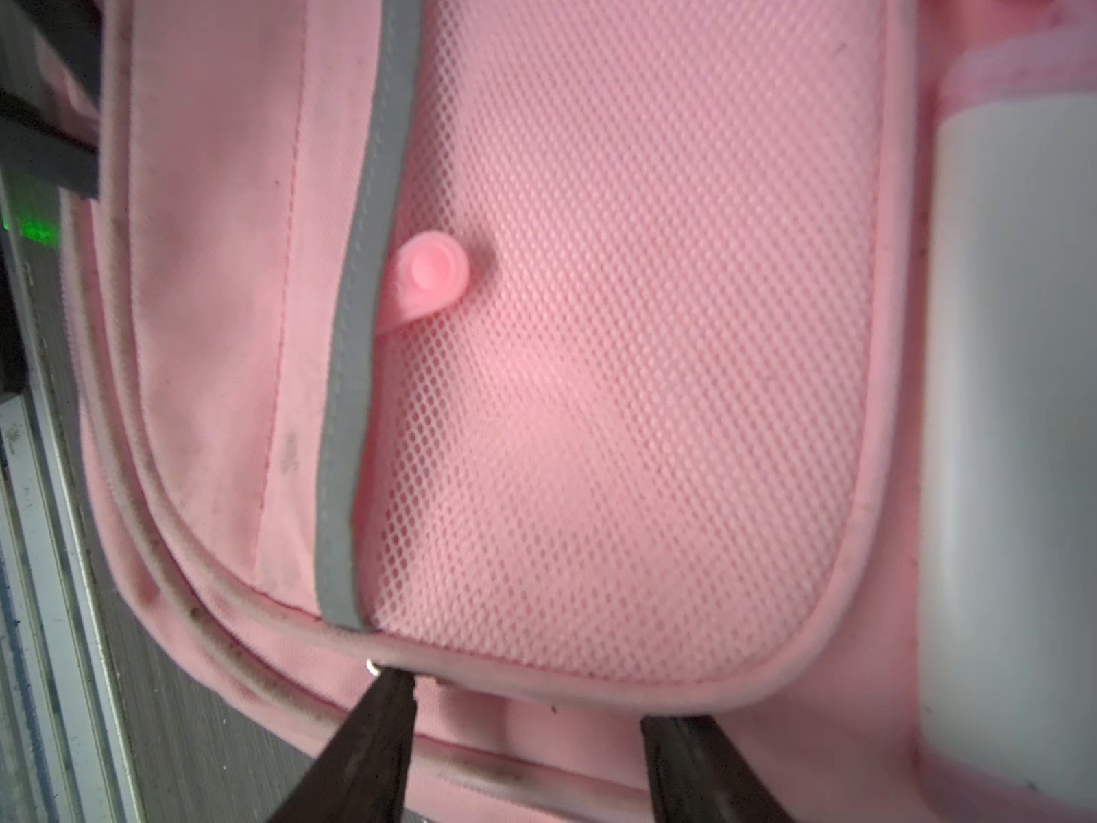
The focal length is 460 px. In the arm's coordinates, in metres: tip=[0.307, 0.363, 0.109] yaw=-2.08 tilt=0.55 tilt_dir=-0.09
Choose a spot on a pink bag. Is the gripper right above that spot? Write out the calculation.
Pink bag: at (507, 455)
Where the gripper would land: (529, 677)
Offset right in the image ≈ -0.001 m
Offset up in the image ≈ 0.043 m
Image right, in the arm's axes = (cos(yaw), sin(yaw)) = (cos(-2.08), sin(-2.08)) = (-0.487, -0.873)
Image up, in the arm's axes = (-sin(yaw), cos(yaw)) = (0.873, -0.487)
Move = offset right · image right + offset up · image up = -0.001 · (-0.487, -0.873) + 0.043 · (0.873, -0.487) = (0.038, -0.020) m
New position = tip + move = (0.307, 0.363) + (0.038, -0.020) = (0.345, 0.343) m
Length of the move = √(0.038² + (-0.020)²) = 0.043 m
Lined up (within 0.02 m)? 0.043 ≥ 0.02, so no
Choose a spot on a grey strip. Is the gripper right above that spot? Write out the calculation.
Grey strip: at (352, 332)
Where the gripper would land: (529, 677)
Offset right in the image ≈ -0.028 m
Offset up in the image ≈ 0.065 m
Image right, in the arm's axes = (cos(yaw), sin(yaw)) = (cos(-2.08), sin(-2.08)) = (-0.487, -0.873)
Image up, in the arm's axes = (-sin(yaw), cos(yaw)) = (0.873, -0.487)
Move = offset right · image right + offset up · image up = -0.028 · (-0.487, -0.873) + 0.065 · (0.873, -0.487) = (0.070, -0.007) m
New position = tip + move = (0.307, 0.363) + (0.070, -0.007) = (0.377, 0.356) m
Length of the move = √(0.070² + (-0.007)²) = 0.070 m
Lined up (within 0.02 m)? 0.070 ≥ 0.02, so no
